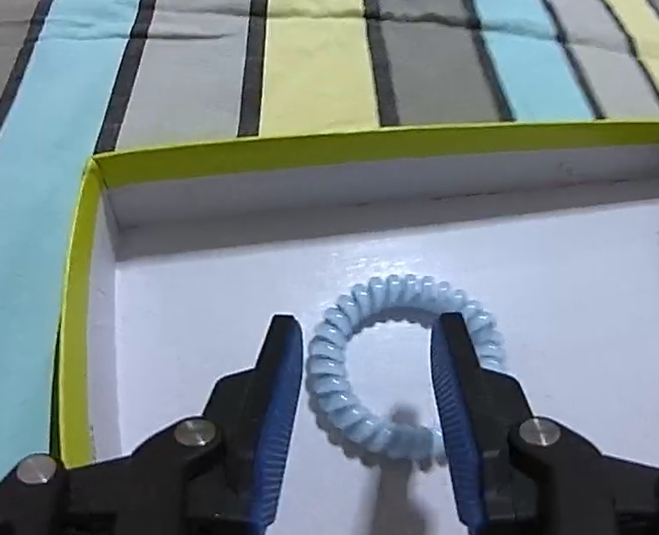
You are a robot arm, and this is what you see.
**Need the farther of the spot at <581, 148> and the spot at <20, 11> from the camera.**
The spot at <20, 11>

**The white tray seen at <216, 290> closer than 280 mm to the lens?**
Yes

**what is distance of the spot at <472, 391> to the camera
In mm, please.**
About 93 mm

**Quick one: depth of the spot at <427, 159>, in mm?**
About 162 mm

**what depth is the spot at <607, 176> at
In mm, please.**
About 187 mm

